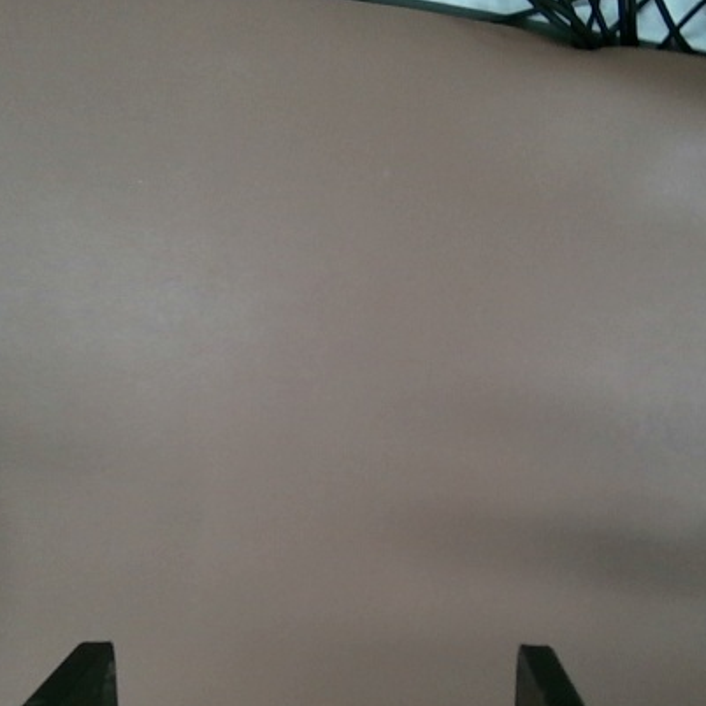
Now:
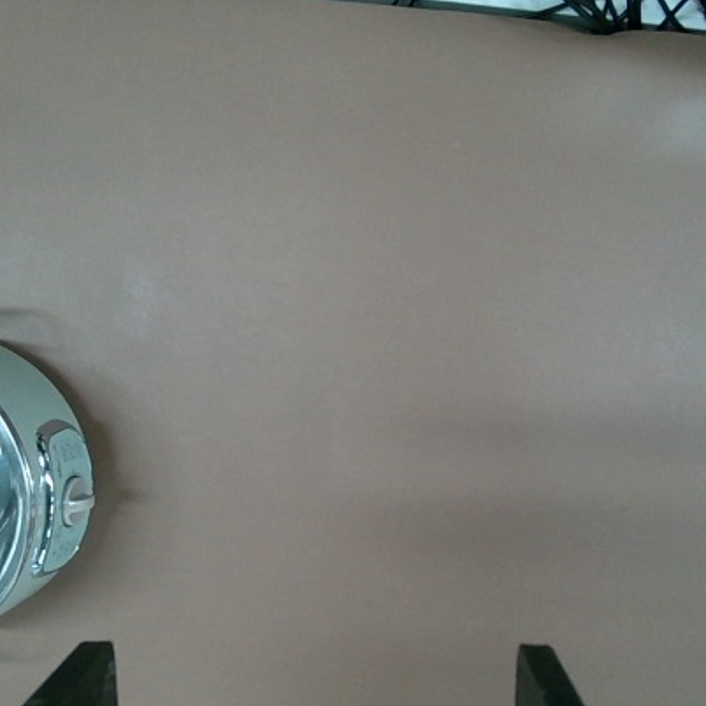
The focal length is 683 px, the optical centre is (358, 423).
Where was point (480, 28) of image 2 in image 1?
[430, 31]
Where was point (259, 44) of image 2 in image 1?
[151, 30]
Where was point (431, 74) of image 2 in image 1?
[363, 83]
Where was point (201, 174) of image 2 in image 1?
[67, 185]
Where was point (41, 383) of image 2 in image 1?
out of view
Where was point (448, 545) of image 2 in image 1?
[337, 667]
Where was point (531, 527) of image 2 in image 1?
[442, 656]
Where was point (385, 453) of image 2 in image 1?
[267, 548]
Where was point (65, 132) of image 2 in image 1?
out of view
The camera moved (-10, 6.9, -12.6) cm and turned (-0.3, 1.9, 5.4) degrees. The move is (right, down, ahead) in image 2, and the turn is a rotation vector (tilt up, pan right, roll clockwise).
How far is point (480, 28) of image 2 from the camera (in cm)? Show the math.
In image 1: (430, 31)
Lens distortion: small
Without the rotation = (430, 31) rotated by (0.3, -1.9, -5.4) degrees = (370, 23)
Shift in x = 370 - 480 = -110 px
Pixels from centre = 370 - 358 = 12 px
Depth = (focal length * move right - pixels from centre * move ahead) / shift = (683 * (-10) - 12 * (-12.6)) / (-110) = (-6830 - (-151.2)) / (-110) = -6678.8 / (-110) = 60.7 cm
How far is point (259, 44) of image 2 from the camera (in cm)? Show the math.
In image 1: (151, 30)
Lens distortion: small
Without the rotation = (151, 30) rotated by (0.3, -1.9, -5.4) degrees = (88, 43)
Shift in x = 88 - 259 = -171 px
Pixels from centre = 88 - 358 = -270 px
Depth = (focal length * move right - pixels from centre * move ahead) / shift = (683 * (-10) - (-270) * (-12.6)) / (-171) = (-6830 - 3402) / (-171) = -10232 / (-171) = 59.8 cm
